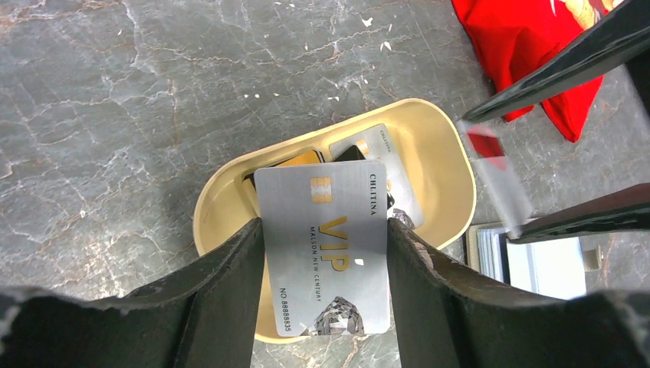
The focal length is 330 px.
Tell me if the surface at [378, 258] is nearer to the camera than 3 inches. nope
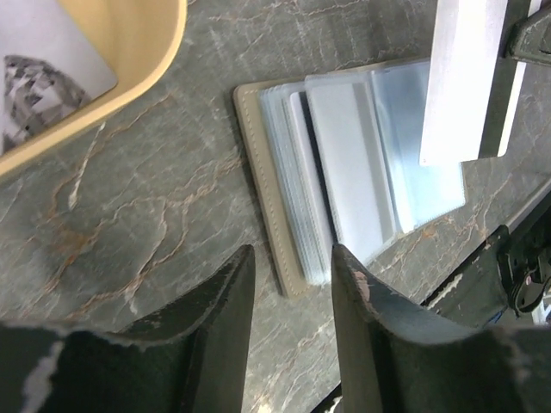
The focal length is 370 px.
Tell me if the surface at [458, 291] is nearer to the camera than 4.5 inches. nope
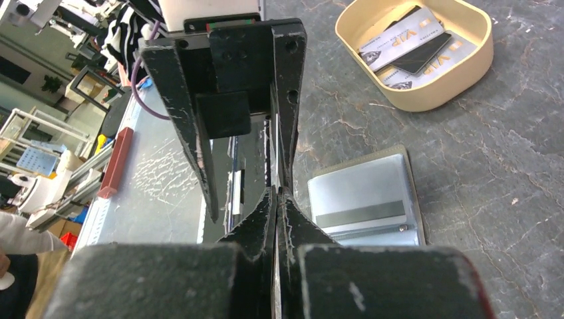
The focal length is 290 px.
Tell me if the surface at [515, 98] is nearer to the camera than 6 inches. nope
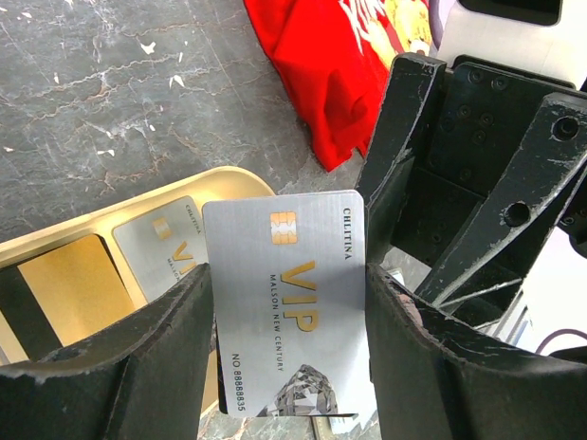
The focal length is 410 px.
Tell me if the surface at [302, 349] is nearer to the camera than 10 inches. yep
